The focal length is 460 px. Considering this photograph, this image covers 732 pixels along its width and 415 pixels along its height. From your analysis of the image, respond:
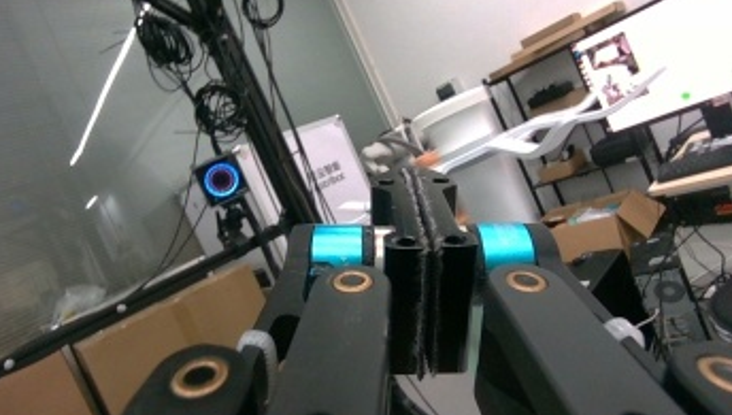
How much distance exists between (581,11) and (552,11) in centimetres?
17.1

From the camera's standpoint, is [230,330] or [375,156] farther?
[375,156]

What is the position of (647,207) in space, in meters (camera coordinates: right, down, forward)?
(1.518, -0.001, 2.492)

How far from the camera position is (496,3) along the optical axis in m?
2.922

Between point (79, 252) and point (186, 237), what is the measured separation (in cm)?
54.1

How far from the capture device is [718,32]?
4.262ft

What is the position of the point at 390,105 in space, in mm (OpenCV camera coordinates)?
(194, -818, 3674)

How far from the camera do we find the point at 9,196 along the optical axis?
233.4cm

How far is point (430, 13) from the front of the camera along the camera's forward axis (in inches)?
127.51

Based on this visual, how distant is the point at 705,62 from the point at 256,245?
144.5 cm

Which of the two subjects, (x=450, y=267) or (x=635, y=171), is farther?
(x=635, y=171)

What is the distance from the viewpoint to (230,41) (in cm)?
142.8

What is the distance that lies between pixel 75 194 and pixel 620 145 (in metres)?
3.053

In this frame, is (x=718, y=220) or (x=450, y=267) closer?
(x=450, y=267)

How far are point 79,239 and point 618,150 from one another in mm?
3026

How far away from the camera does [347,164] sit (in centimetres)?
253.9

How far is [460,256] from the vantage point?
3.35 inches

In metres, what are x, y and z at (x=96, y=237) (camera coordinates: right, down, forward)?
(-1.479, 0.163, 2.521)

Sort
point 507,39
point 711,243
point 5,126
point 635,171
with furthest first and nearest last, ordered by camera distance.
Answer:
point 507,39 → point 635,171 → point 5,126 → point 711,243

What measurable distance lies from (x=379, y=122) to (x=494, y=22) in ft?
3.655

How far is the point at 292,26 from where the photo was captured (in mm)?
3343

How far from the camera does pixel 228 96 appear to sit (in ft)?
4.531

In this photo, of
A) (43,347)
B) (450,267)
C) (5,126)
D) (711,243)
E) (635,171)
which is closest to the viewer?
(450,267)
